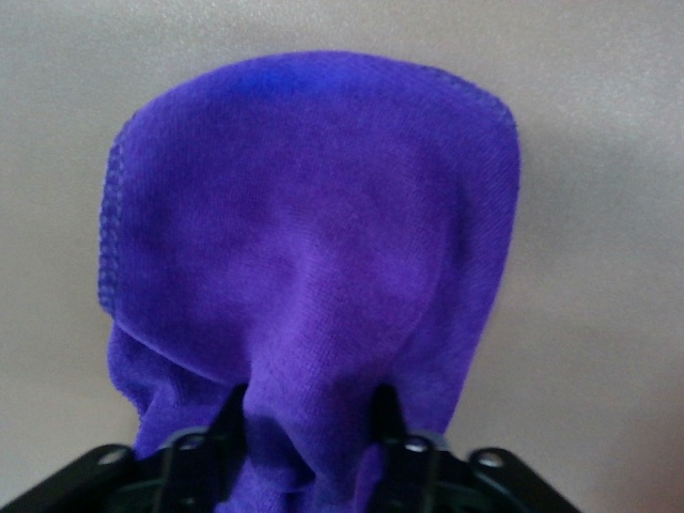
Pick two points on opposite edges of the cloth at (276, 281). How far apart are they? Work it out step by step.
Real size ≈ 12.6 cm
Edge pixels: (99, 278), (497, 286)
Apparent size = √((497 − 99)² + (286 − 278)²) = 398 px
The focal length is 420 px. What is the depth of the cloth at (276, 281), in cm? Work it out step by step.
Distance = focal length × real size / apparent size = 420 × 12.6 / 398 = 13.3 cm
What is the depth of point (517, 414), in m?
0.163
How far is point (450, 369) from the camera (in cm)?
14.6
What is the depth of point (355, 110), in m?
0.115
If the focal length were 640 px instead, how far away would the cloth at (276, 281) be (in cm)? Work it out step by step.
Distance = focal length × real size / apparent size = 640 × 12.6 / 398 = 20.3 cm
